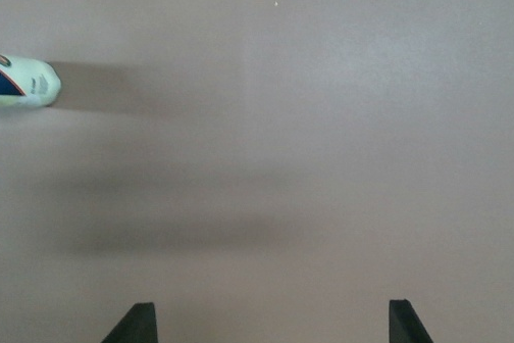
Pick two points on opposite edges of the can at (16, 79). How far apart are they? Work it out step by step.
Physical size ≈ 6.8 cm
Edge pixels: (16, 56), (16, 105)
Size in the image = 105 - 56 = 49 px
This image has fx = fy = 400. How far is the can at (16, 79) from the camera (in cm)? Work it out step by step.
Distance = focal length · physical size / size in the image = 400 · 6.8 / 49 = 55.5 cm
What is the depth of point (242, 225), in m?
0.662
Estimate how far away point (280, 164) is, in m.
0.645
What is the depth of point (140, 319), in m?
0.134
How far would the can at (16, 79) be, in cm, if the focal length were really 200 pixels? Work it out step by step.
Distance = focal length · physical size / size in the image = 200 · 6.8 / 49 = 27.8 cm
